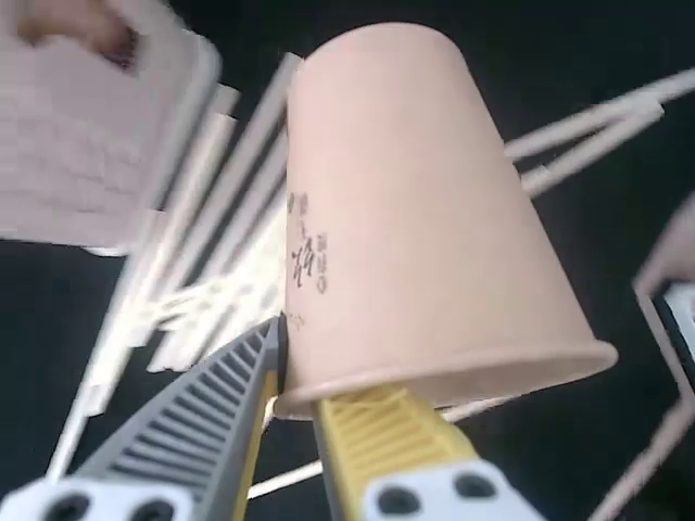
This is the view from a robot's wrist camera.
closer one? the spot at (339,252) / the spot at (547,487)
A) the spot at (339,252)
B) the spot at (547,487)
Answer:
A)
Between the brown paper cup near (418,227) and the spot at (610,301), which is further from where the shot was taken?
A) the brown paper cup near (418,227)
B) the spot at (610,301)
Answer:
B)
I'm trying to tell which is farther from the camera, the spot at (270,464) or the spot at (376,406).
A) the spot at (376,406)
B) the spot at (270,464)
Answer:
B)
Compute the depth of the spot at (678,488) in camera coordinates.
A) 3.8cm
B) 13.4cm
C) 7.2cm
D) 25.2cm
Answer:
D)
